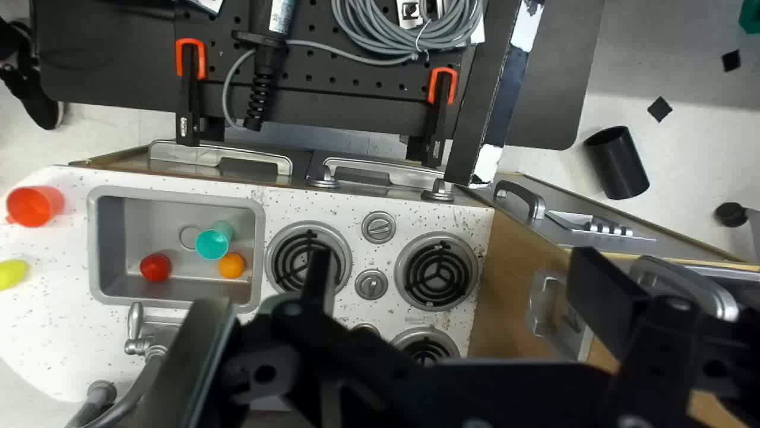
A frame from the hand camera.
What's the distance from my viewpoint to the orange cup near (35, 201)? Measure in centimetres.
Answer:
58.1cm
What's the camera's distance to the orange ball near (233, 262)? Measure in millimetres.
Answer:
692mm
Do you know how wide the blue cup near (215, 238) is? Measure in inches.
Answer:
2.5in
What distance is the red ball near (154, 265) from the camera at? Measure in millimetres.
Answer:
684mm
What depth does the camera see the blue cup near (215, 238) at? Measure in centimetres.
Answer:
64.2cm
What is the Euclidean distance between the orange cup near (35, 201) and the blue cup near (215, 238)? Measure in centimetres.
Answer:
23.1cm
